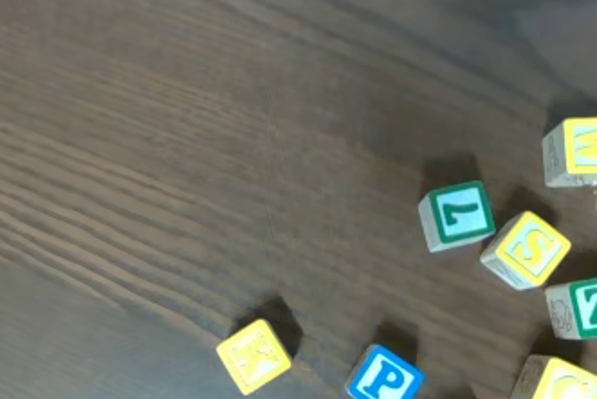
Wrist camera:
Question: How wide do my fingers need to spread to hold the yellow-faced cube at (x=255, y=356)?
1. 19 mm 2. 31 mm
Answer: 2

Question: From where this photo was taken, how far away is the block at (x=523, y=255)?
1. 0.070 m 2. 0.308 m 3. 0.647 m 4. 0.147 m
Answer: 2

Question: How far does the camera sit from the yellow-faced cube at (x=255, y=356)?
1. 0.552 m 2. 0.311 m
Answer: 2

